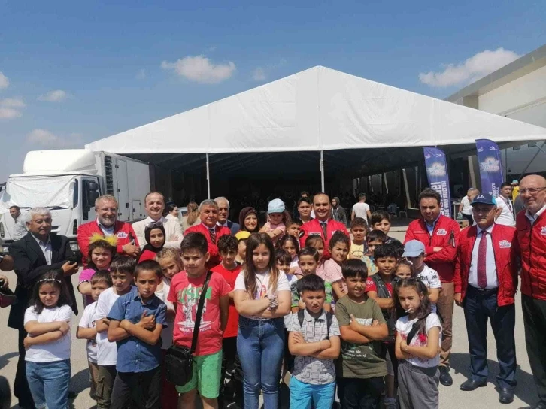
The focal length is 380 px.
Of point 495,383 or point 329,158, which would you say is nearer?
point 495,383

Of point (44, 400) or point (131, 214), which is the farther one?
point (131, 214)

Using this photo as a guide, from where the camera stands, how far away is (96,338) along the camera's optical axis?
2826 mm

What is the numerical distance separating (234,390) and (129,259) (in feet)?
4.66

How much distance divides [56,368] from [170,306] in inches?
36.4

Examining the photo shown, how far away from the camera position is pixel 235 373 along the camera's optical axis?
3.12 meters

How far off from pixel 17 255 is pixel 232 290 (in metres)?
1.83

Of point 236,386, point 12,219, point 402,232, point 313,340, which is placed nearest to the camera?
point 313,340

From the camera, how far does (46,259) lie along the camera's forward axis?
3.26 meters

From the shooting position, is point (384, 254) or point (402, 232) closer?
point (384, 254)

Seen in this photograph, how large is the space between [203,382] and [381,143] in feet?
35.0

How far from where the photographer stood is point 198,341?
104 inches

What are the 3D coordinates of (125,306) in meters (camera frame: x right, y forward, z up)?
(-1.01, 2.63, -0.70)

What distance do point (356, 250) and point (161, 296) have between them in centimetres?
191

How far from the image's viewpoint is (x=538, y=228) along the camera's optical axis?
9.82ft

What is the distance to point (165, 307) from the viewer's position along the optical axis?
8.92 feet

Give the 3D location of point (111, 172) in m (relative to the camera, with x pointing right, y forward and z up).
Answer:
(-4.72, 11.15, 0.94)

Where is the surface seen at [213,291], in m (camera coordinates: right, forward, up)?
(-0.42, 2.70, -0.62)

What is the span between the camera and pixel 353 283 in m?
2.66

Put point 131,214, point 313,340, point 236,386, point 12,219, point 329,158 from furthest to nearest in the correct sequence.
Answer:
1. point 329,158
2. point 131,214
3. point 12,219
4. point 236,386
5. point 313,340

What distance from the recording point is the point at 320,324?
2600mm

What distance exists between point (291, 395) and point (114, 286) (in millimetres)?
1487

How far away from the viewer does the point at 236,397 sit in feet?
10.4
